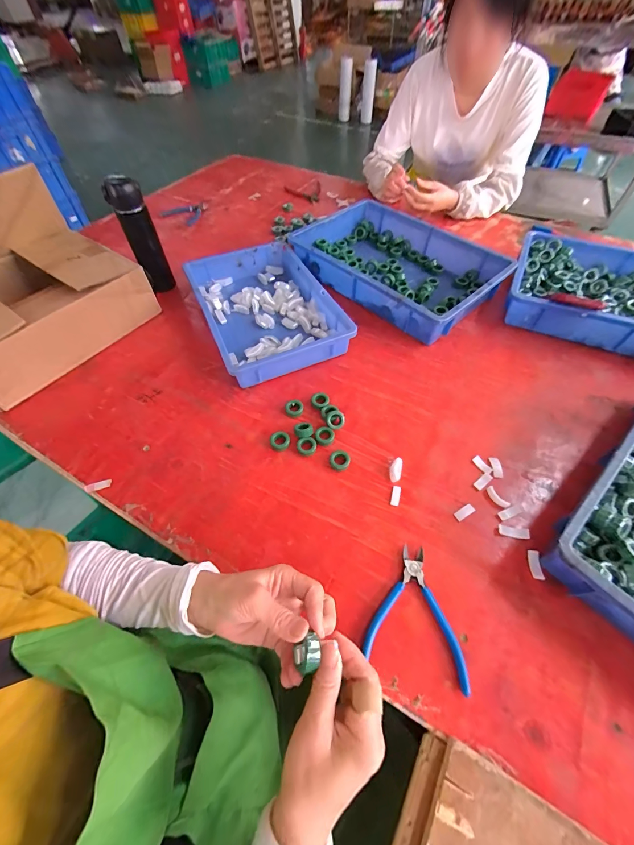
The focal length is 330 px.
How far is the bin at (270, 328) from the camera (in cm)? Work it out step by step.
Opposite edges: (246, 248), (299, 370)
Actual size ≈ 27.9 cm
Size in the image = √((299 − 246)² + (370 − 248)²) = 133 px
Distance from the camera = focal length × actual size / size in the image = 330 × 27.9 / 133 = 69.2 cm
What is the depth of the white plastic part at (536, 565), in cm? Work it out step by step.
Opposite edges: (531, 550), (539, 580)
Actual size ≈ 4.1 cm
Size in the image = √((539 − 531)² + (580 − 550)²) = 31 px
Distance from the camera = focal length × actual size / size in the image = 330 × 4.1 / 31 = 43.6 cm
